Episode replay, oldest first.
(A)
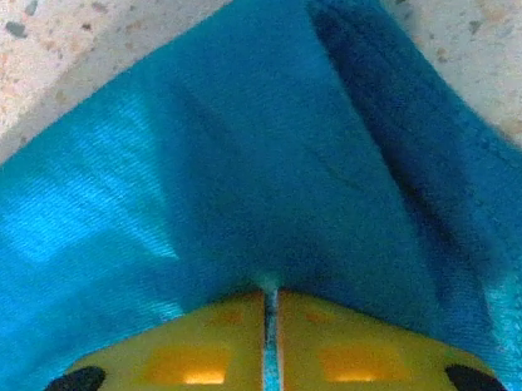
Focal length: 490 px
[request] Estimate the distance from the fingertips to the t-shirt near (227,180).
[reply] About 2.8 centimetres.
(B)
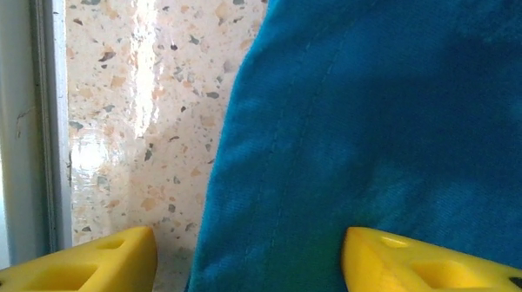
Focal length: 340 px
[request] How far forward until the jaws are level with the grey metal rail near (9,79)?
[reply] About 1.6 centimetres.
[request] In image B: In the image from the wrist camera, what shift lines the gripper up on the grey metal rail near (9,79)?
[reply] 6.4 centimetres to the left / 4.2 centimetres up.
